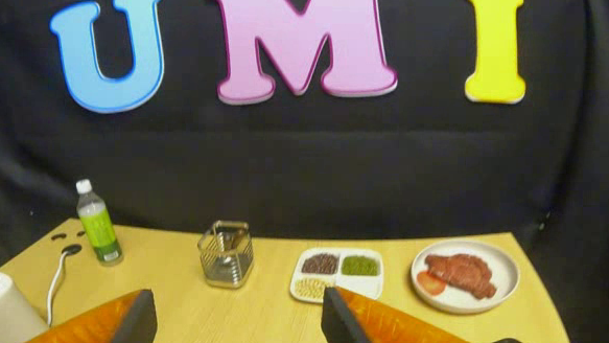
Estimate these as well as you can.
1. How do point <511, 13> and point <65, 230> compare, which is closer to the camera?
point <511, 13>
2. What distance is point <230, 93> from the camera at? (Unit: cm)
67.1
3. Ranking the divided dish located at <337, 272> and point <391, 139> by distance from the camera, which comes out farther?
point <391, 139>
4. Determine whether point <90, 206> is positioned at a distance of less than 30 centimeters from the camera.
nope
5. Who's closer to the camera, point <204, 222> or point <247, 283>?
point <247, 283>
